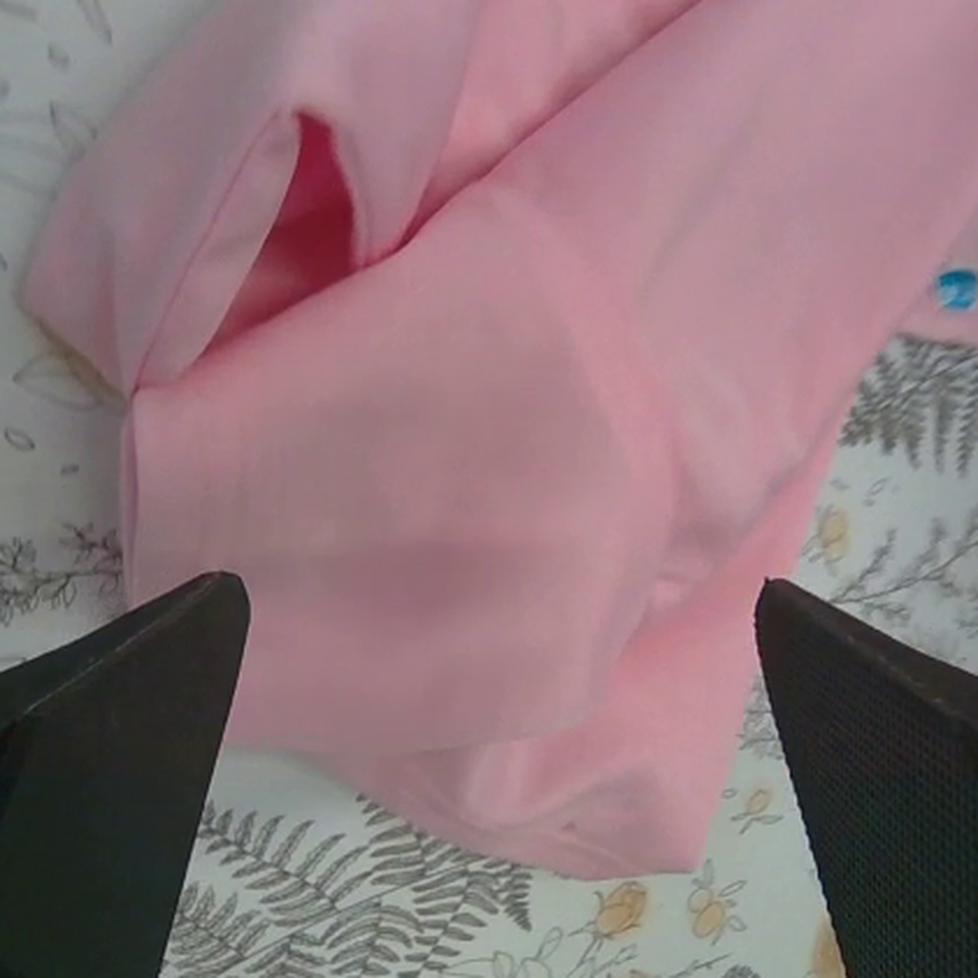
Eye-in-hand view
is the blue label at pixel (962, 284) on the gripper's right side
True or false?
true

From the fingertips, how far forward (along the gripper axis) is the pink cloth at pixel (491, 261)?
For the fingertips to be even with the pink cloth at pixel (491, 261), the arm must advance 6.2 cm.

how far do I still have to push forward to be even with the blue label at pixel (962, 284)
The fingertips would draw even with the blue label at pixel (962, 284) after a forward move of 15.6 cm.

